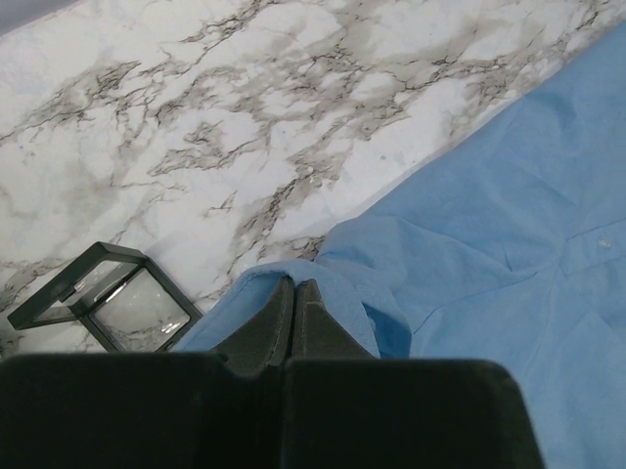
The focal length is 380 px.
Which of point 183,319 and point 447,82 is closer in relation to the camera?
point 183,319

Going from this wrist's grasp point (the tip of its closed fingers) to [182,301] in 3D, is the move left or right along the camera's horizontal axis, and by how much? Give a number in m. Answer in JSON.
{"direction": "left", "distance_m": 0.099}

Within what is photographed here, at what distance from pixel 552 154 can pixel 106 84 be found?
0.391 m

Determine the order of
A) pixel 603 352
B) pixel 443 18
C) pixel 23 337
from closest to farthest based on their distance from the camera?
pixel 23 337, pixel 603 352, pixel 443 18

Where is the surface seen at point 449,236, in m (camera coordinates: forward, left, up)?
(0.316, -0.110, 0.002)

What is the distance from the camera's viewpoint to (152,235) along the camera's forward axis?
12.31 inches

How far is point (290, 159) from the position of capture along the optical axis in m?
0.329

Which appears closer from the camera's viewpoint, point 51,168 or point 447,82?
point 51,168

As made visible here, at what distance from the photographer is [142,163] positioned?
1.048ft

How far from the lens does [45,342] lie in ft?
0.974

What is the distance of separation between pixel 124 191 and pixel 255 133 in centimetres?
11.9

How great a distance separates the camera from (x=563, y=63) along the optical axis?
0.361 meters

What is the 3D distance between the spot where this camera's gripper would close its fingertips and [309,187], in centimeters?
18.9

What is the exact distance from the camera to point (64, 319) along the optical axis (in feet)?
0.869

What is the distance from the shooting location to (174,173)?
0.320 metres

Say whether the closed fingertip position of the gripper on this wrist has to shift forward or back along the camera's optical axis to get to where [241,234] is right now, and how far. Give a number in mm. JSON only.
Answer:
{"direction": "forward", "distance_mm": 169}

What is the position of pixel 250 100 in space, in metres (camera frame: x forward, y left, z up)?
(0.333, 0.056, 0.121)

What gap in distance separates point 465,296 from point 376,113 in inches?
6.92

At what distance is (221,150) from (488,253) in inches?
9.50

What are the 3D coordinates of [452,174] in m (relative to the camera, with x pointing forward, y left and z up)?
(0.320, -0.115, 0.054)

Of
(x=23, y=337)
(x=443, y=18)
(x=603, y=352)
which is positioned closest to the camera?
(x=23, y=337)

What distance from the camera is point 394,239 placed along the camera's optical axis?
309 millimetres

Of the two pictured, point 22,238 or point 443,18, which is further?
point 443,18

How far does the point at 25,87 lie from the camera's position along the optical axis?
32.0cm

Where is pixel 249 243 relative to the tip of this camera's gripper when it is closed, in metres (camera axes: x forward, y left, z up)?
(0.169, 0.048, 0.015)

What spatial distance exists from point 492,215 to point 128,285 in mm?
304

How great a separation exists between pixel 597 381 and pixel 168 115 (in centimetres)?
42.6
